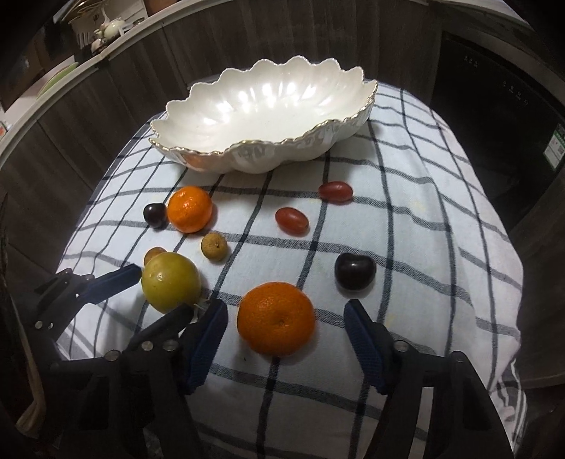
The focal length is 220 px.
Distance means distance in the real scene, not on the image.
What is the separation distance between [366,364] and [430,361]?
24 mm

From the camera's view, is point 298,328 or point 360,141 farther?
point 360,141

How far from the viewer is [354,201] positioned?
185 mm

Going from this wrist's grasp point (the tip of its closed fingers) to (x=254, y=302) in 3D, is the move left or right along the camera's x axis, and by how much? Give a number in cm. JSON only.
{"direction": "left", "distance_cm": 1.9}

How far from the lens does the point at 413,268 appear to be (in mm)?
145

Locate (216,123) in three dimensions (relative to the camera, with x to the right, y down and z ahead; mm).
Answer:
(-105, -182, 284)

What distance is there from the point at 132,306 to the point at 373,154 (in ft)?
0.960

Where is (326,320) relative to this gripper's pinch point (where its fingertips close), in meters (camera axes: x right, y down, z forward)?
(0.027, 0.015, 0.010)

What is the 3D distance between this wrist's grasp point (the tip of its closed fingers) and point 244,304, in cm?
2.6

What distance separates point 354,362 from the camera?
0.121m

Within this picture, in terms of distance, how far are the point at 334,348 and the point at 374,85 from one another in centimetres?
25.7

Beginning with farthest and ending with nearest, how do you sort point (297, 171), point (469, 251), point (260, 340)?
point (297, 171) > point (469, 251) > point (260, 340)

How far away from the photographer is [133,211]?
0.746ft

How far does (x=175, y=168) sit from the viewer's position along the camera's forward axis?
25.4 cm

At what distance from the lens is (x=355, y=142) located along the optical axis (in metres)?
0.227

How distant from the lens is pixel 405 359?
5.6cm

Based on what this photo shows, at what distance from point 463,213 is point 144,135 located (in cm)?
52.8

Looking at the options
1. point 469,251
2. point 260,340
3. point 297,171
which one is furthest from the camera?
point 297,171

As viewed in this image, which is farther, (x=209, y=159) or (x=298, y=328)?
(x=209, y=159)

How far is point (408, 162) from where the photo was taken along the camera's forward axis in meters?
0.198

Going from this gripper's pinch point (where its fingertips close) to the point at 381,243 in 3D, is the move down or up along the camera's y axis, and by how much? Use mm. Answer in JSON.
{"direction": "up", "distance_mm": 37}

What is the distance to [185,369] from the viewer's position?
6.2 cm

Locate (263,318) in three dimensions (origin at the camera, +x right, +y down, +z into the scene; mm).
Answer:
(-12, 40, 112)

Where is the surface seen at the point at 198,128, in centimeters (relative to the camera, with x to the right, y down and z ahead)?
(-13.0, -17.1, 27.3)

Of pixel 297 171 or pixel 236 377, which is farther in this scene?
pixel 297 171

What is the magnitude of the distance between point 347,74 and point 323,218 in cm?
22.7

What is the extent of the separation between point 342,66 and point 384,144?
0.628m
